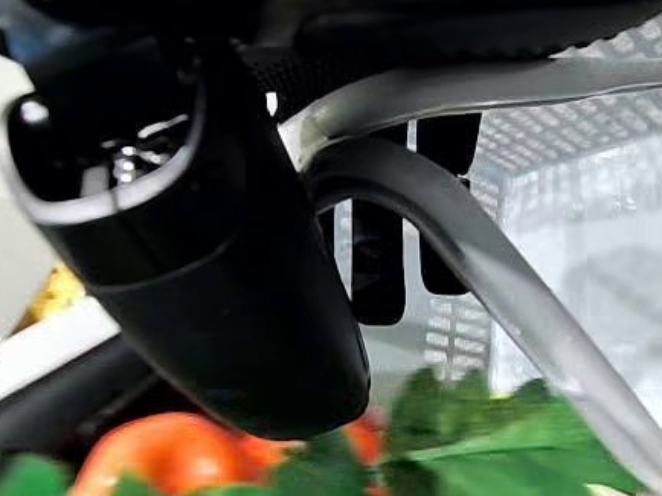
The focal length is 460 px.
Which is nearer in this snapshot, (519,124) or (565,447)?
(565,447)

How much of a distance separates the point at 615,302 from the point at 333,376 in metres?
0.347

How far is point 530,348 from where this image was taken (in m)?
0.104

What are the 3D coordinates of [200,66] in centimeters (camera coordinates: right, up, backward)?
(-1.4, 2.0, -5.0)

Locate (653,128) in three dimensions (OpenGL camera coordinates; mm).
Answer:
(250, 93, -350)

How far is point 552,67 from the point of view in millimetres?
97

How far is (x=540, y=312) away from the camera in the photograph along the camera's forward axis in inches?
3.94

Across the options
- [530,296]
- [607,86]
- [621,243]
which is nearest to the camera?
[530,296]

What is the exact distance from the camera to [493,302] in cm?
10.0

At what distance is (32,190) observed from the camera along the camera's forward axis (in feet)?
0.169

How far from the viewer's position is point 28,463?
9.0 cm

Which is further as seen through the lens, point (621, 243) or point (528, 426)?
point (621, 243)

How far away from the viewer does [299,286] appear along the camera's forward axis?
68mm

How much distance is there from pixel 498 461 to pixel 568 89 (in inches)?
4.04

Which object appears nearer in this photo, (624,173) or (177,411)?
(177,411)

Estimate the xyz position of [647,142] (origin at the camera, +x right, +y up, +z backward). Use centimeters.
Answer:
(24.8, 8.3, -35.4)

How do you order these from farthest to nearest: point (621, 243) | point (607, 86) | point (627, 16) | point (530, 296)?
1. point (621, 243)
2. point (607, 86)
3. point (530, 296)
4. point (627, 16)

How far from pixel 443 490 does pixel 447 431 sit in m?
0.016

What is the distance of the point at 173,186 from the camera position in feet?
0.159

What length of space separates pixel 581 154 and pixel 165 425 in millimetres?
391

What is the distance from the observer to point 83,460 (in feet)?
0.322

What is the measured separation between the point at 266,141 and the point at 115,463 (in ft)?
0.264
